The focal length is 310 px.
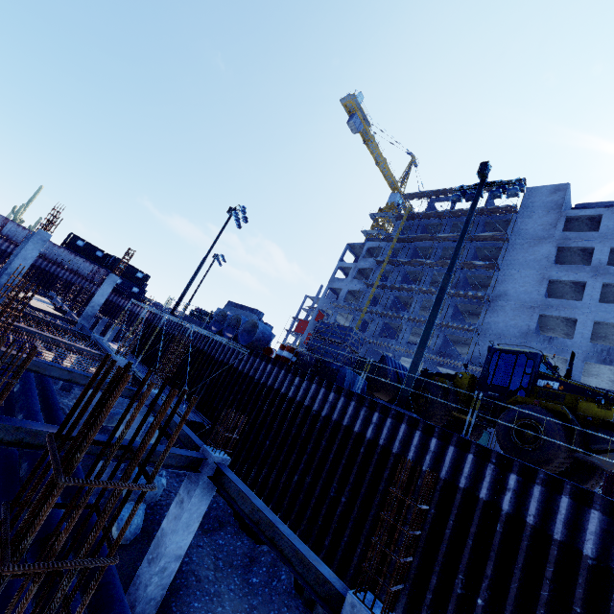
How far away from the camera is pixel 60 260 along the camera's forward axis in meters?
42.0

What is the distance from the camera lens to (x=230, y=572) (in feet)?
31.0

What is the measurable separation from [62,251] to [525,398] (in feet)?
173

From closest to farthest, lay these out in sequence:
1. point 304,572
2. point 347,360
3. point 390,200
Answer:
point 304,572 → point 347,360 → point 390,200

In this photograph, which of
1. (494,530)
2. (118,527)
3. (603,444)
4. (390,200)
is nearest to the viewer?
(494,530)

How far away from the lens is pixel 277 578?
372 inches

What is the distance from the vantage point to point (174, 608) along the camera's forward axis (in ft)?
25.5

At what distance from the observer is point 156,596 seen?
736 cm

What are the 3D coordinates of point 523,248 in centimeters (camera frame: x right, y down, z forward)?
(2418, -649, 3431)

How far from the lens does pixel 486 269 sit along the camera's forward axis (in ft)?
116

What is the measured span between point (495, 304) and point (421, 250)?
14.4 metres

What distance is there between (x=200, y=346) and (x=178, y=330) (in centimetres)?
390

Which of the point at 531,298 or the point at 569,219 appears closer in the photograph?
the point at 531,298

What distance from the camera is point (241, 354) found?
53.9 feet

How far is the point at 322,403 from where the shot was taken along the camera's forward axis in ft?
39.7

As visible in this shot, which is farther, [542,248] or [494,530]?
[542,248]

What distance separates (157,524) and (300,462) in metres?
5.08

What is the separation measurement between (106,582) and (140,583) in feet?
4.00

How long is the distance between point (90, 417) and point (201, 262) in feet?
89.0

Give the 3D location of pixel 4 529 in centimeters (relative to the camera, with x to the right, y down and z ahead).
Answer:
(-155, 114, 157)

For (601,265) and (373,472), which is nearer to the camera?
(373,472)

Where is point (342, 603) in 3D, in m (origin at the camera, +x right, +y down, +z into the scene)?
(0.57, 4.83, 5.00)

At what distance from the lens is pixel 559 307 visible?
29594 mm
